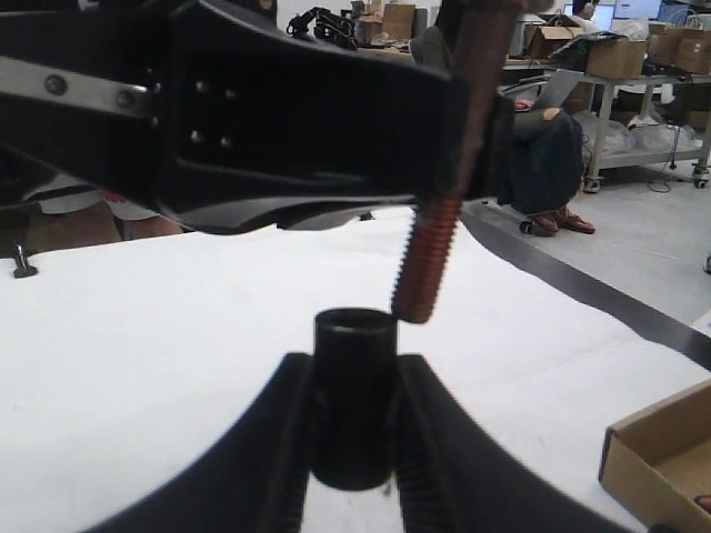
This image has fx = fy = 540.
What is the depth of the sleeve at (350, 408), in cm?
10.4
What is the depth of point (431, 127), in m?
0.10
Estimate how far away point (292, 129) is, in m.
0.12
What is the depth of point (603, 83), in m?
3.25
